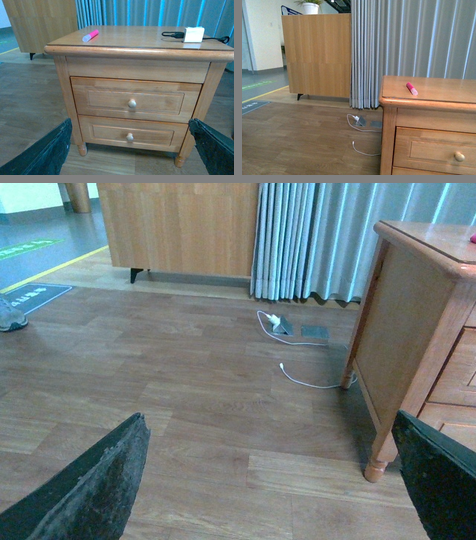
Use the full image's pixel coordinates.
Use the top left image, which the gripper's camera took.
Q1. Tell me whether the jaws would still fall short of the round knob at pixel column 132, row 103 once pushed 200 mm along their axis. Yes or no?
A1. Yes.

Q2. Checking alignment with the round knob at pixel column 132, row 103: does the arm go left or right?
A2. The round knob at pixel column 132, row 103? right.

